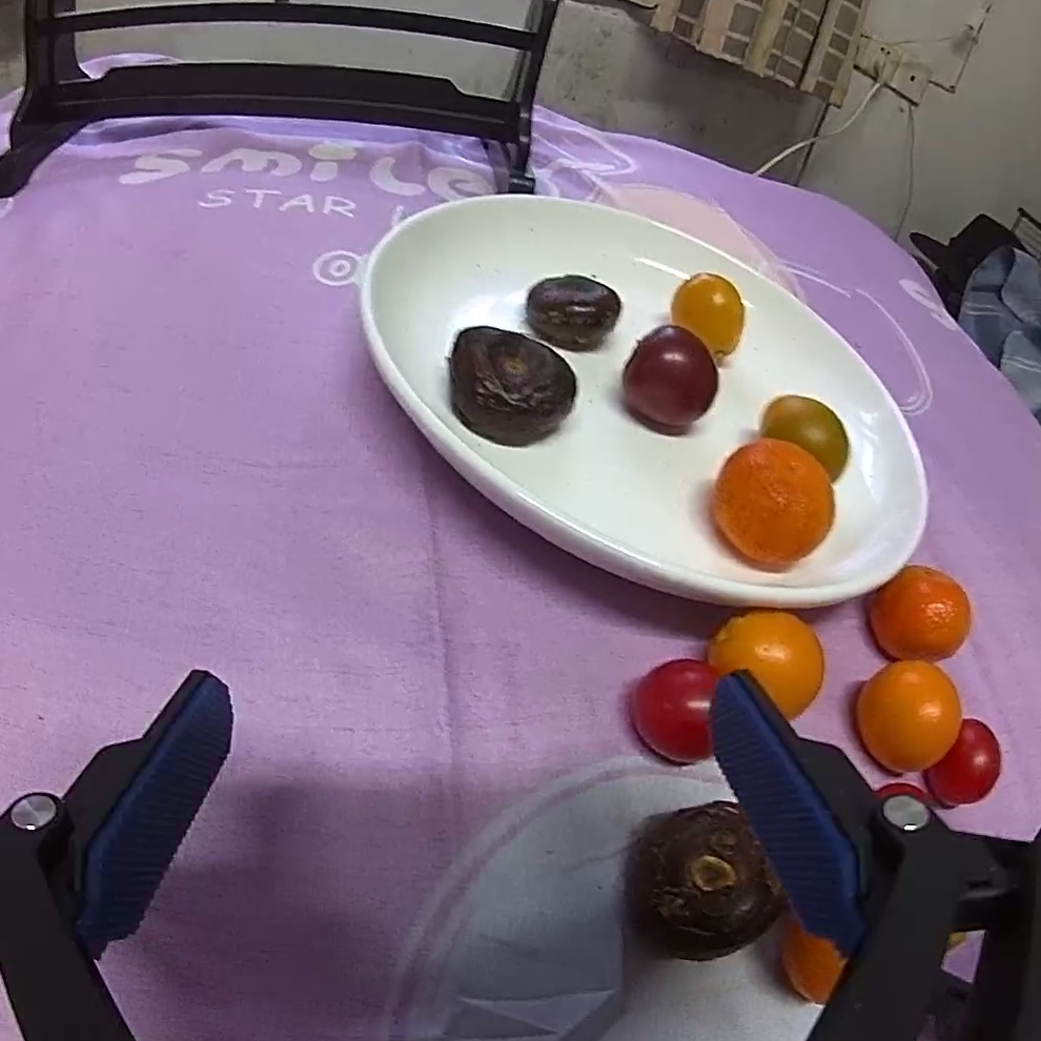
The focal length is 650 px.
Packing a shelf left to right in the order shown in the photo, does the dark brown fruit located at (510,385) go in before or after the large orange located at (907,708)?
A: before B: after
A: before
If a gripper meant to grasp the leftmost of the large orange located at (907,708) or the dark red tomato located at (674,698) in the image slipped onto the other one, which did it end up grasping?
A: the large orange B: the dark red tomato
A: the large orange
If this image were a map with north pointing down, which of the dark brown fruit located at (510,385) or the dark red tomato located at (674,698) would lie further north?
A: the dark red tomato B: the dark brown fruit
A: the dark red tomato
